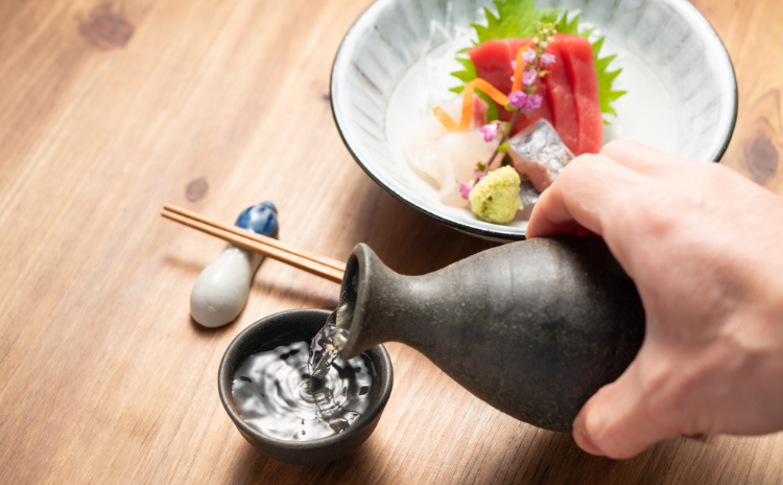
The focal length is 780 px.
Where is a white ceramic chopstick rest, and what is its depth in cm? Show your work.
Position in the image: (232, 272)
Edge pixels: (202, 324), (270, 202)
Size in the image = √((270 − 202)² + (324 − 202)²) = 140 px
True size ≈ 6.1 cm
Distance from the camera = focal length × true size ÷ size in the image = 780 × 6.1 ÷ 140 = 34.0 cm
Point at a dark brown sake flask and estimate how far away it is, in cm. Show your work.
Position in the image: (507, 322)
Edge pixels: (340, 303), (643, 337)
Size in the image = √((643 − 340)² + (337 − 303)²) = 305 px
True size ≈ 9.7 cm
Distance from the camera = focal length × true size ÷ size in the image = 780 × 9.7 ÷ 305 = 24.8 cm
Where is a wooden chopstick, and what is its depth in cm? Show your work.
Position in the image: (259, 244)
Edge pixels: (163, 208), (342, 273)
Size in the image = √((342 − 163)² + (273 − 208)²) = 190 px
True size ≈ 8.4 cm
Distance from the camera = focal length × true size ÷ size in the image = 780 × 8.4 ÷ 190 = 34.5 cm
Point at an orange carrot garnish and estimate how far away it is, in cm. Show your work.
Position in the image: (470, 105)
Edge pixels: (443, 123), (495, 88)
Size in the image = √((495 − 443)² + (123 − 88)²) = 63 px
True size ≈ 3.1 cm
Distance from the camera = focal length × true size ÷ size in the image = 780 × 3.1 ÷ 63 = 38.4 cm
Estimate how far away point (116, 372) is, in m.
0.33
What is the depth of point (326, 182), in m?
0.38
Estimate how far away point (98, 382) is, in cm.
32.6
